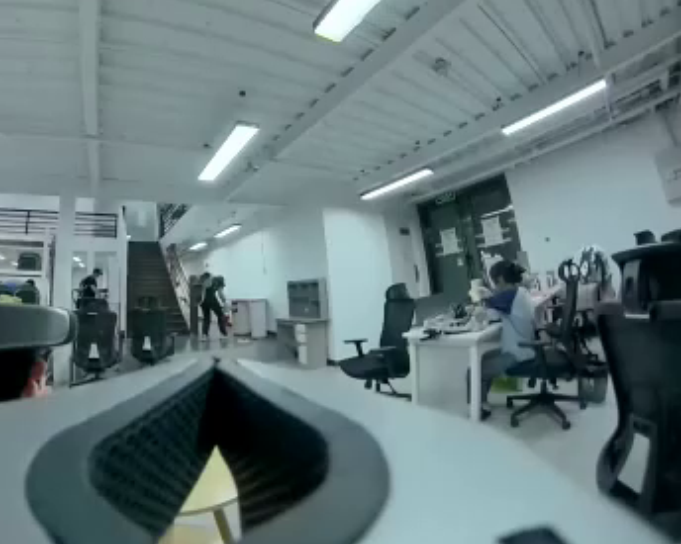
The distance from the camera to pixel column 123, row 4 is 93.2 centimetres.
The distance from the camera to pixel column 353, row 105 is 265.5 centimetres.
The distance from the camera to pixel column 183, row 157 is 289.0 centimetres.
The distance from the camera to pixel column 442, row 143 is 367.5 centimetres.
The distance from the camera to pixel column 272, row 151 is 303.7 centimetres.
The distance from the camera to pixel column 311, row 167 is 379.2 centimetres.
